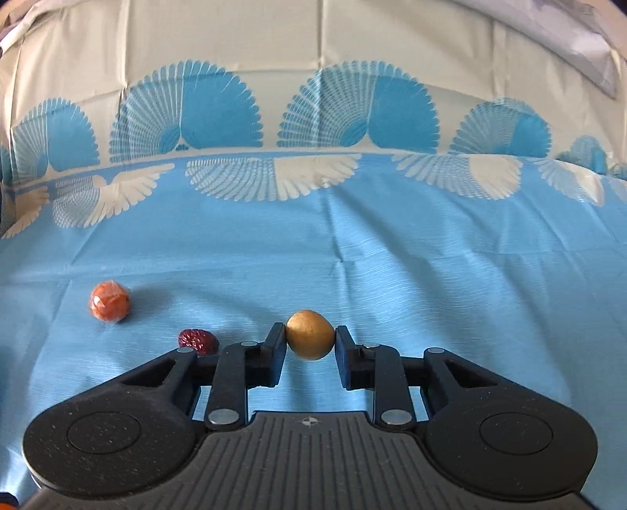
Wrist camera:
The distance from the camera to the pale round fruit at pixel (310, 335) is 4.9 in.
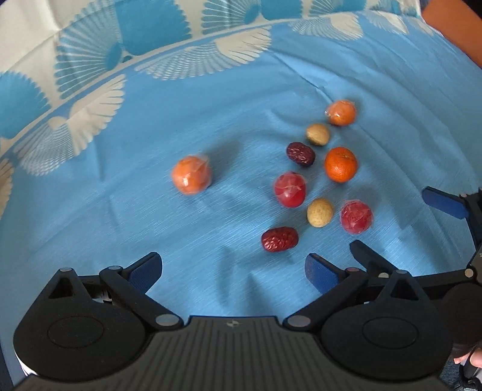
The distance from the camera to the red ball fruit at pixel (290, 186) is 7.5 in.
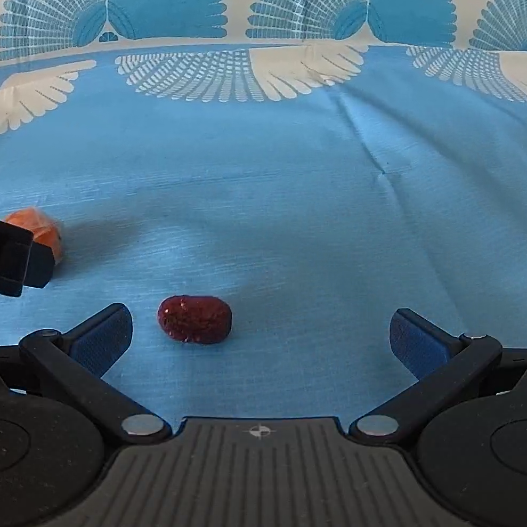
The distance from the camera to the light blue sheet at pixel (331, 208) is 8.8 in.
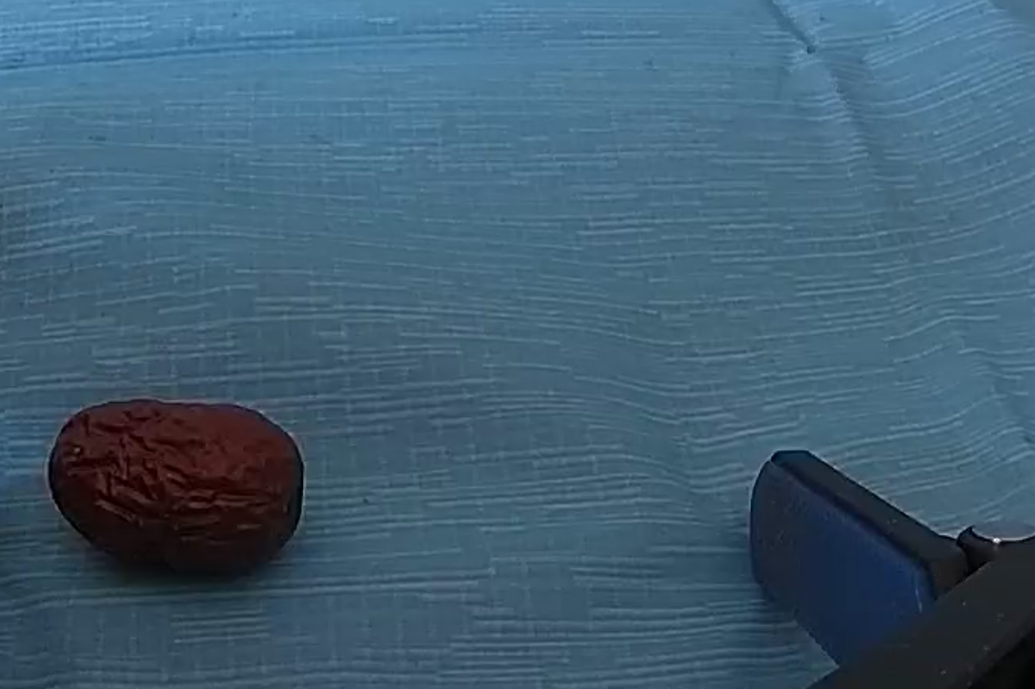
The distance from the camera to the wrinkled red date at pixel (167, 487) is 5.2 in.
